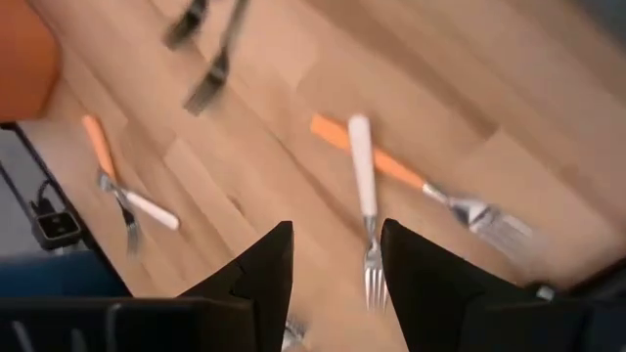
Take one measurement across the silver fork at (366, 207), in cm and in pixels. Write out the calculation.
Physical size ≈ 17.5 cm
Opposite edges: (357, 114), (377, 307)
Apparent size = √((377 - 357)² + (307 - 114)²) = 194 px
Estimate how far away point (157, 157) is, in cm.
39.5
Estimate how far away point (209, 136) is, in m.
0.354
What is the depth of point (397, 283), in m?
0.092
